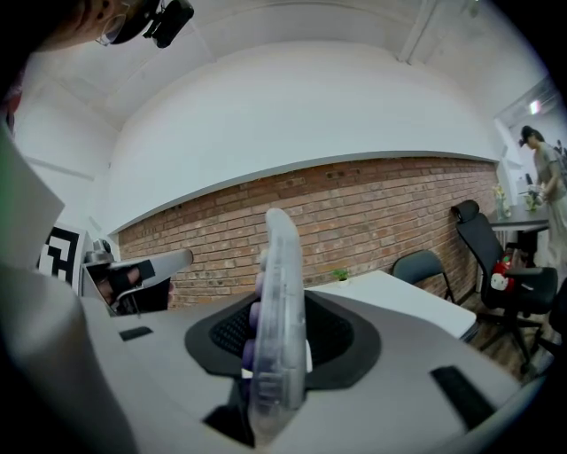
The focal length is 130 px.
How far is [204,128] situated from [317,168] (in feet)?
2.604

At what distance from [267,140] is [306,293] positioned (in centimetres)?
75.9

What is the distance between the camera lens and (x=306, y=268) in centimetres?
73.2

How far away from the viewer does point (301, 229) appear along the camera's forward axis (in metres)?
0.747

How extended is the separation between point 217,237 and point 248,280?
335mm

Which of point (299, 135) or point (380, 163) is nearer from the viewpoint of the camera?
point (299, 135)

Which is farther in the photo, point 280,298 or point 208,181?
point 208,181

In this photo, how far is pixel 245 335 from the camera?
0.078 metres

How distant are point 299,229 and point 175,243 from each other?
89.9 centimetres

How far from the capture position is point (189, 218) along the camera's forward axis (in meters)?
0.827

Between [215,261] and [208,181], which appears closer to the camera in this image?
[208,181]

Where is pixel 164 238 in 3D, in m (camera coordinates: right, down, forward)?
(-0.942, 0.102, 0.846)

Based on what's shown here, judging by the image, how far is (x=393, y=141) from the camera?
1.906 ft

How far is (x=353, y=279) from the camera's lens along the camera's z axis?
67.2 centimetres

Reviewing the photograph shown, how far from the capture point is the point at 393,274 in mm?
621

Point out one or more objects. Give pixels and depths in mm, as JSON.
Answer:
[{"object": "calculator", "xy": [277, 328], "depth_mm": 67}]

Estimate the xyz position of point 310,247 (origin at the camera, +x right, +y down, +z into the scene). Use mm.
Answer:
(151, 123, 736)

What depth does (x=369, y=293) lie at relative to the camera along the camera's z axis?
1.569ft
